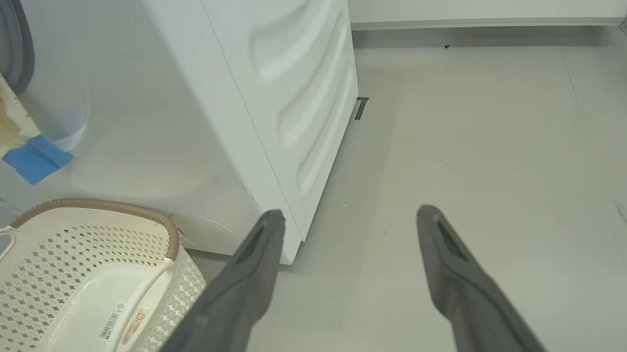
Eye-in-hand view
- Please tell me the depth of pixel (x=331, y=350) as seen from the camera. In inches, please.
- ~16.5 in
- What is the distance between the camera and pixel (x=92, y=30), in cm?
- ~25.6 cm
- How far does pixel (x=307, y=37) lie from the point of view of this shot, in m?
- ~0.450 m
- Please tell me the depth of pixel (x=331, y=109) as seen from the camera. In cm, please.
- ~56.8 cm
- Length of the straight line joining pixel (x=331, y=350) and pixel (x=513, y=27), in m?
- ~0.944 m
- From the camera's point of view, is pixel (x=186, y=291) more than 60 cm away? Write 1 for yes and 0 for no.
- 0
